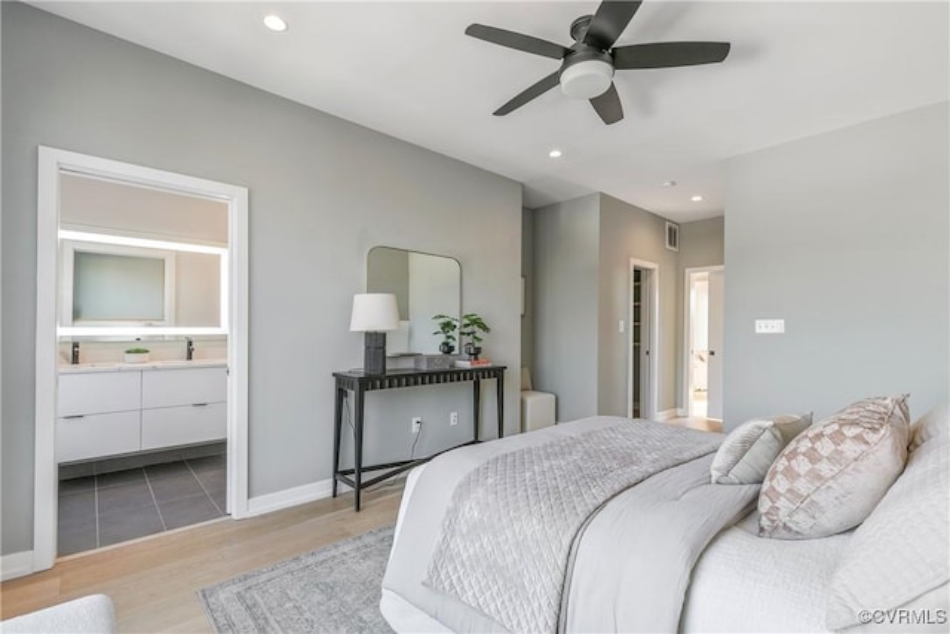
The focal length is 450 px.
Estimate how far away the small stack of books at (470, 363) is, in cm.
373.0
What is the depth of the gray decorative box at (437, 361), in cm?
349.8
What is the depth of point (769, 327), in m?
3.623
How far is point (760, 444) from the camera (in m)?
1.445
